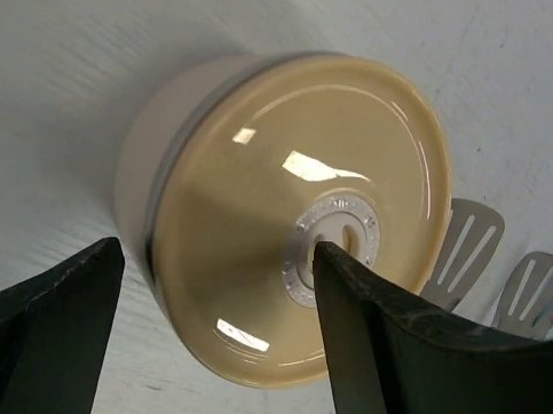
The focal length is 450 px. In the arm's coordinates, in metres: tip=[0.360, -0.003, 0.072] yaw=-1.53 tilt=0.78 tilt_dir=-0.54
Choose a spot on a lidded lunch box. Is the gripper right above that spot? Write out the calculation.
Lidded lunch box: pixel (299, 243)
Spot straight below the gripper: (215, 250)
Offset right in the picture ≈ 0.024 m
Offset up in the picture ≈ 0.003 m
Picture right, in the arm's axes = (cos(yaw), sin(yaw)) = (cos(-1.53), sin(-1.53)) = (0.041, -0.999)
Picture up, in the arm's axes = (-sin(yaw), cos(yaw)) = (0.999, 0.041)
Move = offset right × picture right + offset up × picture up = 0.024 × (0.041, -0.999) + 0.003 × (0.999, 0.041) = (0.004, -0.024) m
Target = tip + move = (0.360, -0.003) + (0.004, -0.024) = (0.364, -0.027) m
Length of the move = √(0.004² + (-0.024)²) = 0.024 m
Lined up (within 0.02 m)? 0.024 ≥ 0.02, so no
